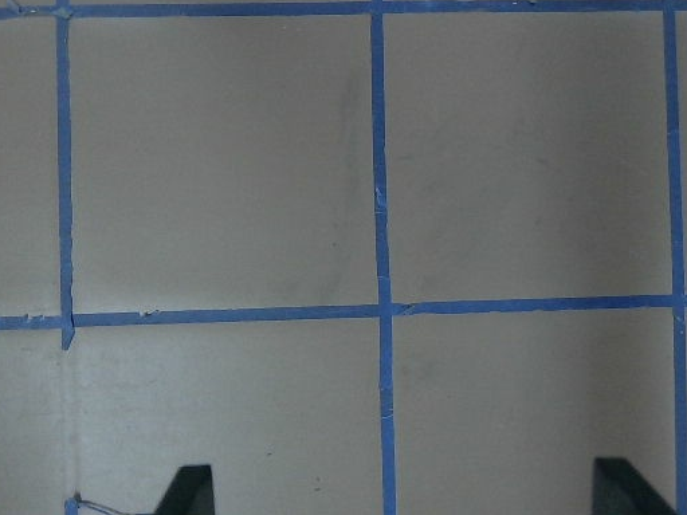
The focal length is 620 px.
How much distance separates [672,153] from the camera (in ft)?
1.627

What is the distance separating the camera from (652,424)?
1.637 ft

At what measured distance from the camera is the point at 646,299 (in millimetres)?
497

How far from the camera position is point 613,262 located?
49.6 centimetres

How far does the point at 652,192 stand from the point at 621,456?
21.4 centimetres

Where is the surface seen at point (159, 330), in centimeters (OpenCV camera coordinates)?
(-14.3, 5.7, 48.8)

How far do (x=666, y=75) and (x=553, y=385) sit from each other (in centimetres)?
26.5

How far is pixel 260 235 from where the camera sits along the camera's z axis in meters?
0.488

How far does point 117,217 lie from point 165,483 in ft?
0.689

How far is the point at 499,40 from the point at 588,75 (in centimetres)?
7.6

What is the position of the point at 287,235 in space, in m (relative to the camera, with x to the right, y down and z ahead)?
(-0.044, -0.017, 0.489)

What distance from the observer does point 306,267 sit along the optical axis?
19.28 inches

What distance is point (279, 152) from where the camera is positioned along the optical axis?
0.488 m

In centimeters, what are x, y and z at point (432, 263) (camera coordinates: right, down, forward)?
(7.1, 0.5, 49.2)

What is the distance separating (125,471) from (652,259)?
449 millimetres

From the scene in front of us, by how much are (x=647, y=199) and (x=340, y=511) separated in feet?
1.144

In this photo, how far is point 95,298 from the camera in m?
0.486

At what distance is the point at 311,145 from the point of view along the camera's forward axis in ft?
1.602
